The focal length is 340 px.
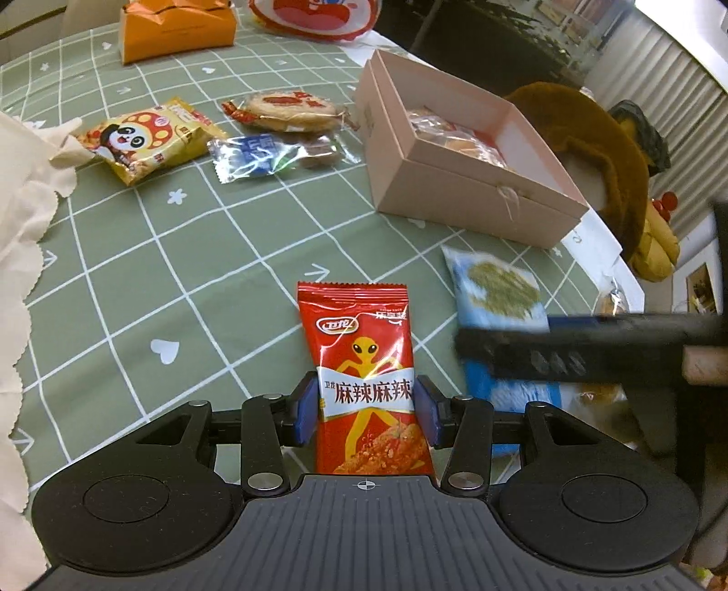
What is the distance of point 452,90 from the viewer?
0.334m

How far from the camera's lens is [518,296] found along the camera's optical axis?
23.4 cm

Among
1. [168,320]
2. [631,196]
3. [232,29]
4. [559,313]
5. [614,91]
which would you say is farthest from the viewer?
[614,91]

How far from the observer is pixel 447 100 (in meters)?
0.342

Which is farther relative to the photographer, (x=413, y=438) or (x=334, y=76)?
(x=334, y=76)

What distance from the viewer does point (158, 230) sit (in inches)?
7.02

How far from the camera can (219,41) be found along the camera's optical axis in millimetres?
316

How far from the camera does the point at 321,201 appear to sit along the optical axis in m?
0.235

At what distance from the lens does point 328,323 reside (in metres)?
0.158

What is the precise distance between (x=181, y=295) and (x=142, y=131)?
0.133 meters

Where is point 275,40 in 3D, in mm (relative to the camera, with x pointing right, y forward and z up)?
(-130, 375, 378)

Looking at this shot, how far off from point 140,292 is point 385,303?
132mm

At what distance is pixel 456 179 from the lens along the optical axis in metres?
0.229

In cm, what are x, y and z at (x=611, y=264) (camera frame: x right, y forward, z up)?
(33.7, 37.3, 4.9)

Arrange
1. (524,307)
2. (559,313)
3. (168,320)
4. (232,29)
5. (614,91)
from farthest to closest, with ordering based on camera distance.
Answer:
1. (614,91)
2. (232,29)
3. (559,313)
4. (524,307)
5. (168,320)

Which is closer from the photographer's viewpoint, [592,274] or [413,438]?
[413,438]

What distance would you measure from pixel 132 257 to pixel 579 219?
36.5 cm

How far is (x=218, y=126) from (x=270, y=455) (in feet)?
0.888

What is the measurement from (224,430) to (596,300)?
14.58 inches

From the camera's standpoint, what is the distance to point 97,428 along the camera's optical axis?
0.375 ft

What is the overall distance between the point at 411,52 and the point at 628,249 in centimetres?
211.7

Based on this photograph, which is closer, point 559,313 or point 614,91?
point 559,313

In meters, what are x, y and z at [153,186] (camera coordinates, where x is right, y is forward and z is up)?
(-0.144, 0.190, 0.078)
